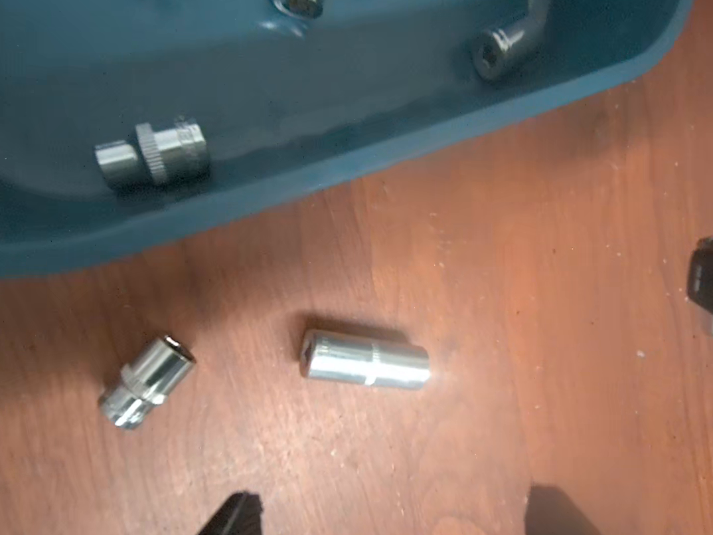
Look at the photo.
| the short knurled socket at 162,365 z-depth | 136 mm |
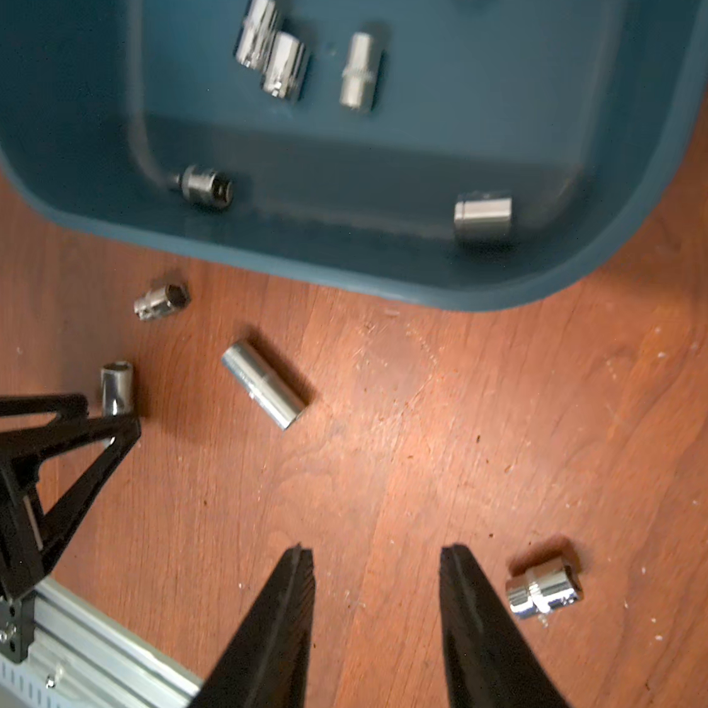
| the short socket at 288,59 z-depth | 174 mm |
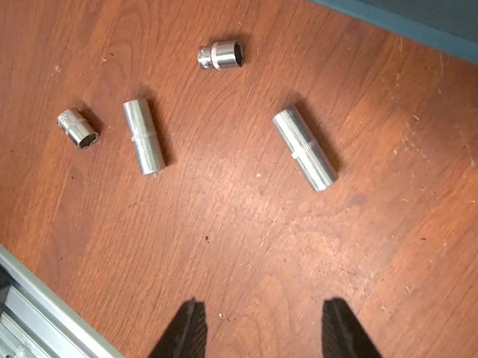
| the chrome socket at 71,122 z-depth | 245 mm |
